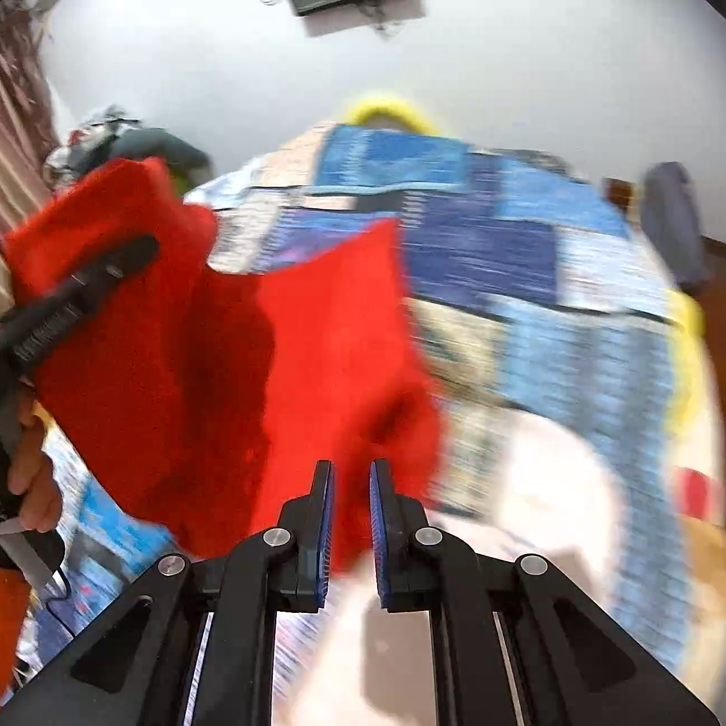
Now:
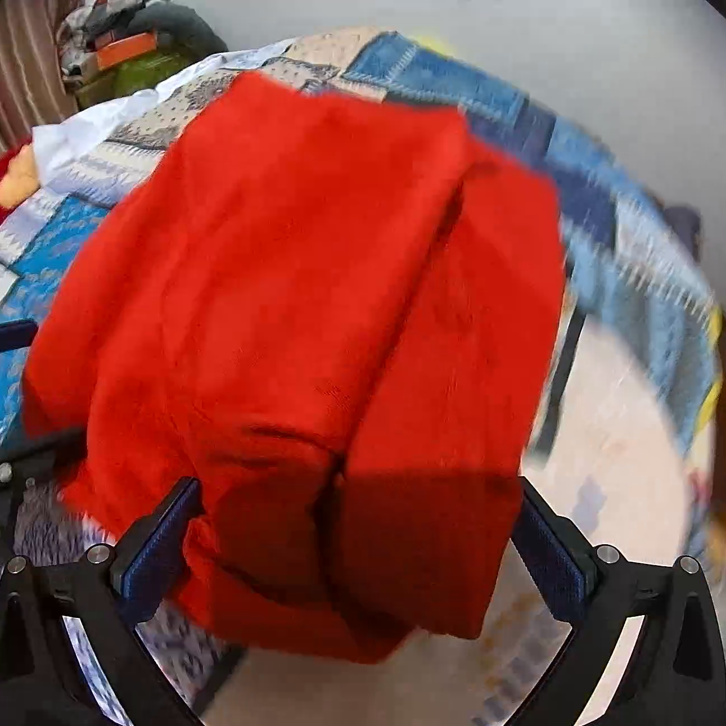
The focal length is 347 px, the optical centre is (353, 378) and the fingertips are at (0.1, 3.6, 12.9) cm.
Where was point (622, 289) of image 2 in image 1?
[560, 344]
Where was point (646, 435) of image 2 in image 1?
[577, 487]
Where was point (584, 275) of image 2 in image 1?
[517, 355]
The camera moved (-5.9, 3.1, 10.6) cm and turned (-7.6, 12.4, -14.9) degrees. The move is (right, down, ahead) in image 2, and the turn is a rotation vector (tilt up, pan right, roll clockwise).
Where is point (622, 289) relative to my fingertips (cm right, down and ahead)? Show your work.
In image 1: (560, 344)
Lens distortion: too large to triangulate
Depth by eye ~ 18.0 cm
Right of the camera ~ 18.6 cm
Down from the camera ~ -6.1 cm
Offset = (right, down, depth) - fingertips = (18.6, -6.1, 18.0) - (0.1, 3.6, 12.9) = (18.5, -9.7, 5.1) cm
Between the fingers? no
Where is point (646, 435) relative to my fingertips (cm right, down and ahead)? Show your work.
In image 1: (577, 487)
Lens distortion: too large to triangulate
Depth by eye ~ 11.8 cm
Right of the camera ~ 13.9 cm
Down from the camera ~ 2.7 cm
Offset = (right, down, depth) - fingertips = (13.9, 2.7, 11.8) - (0.1, 3.6, 12.9) = (13.8, -0.9, -1.1) cm
Between the fingers? no
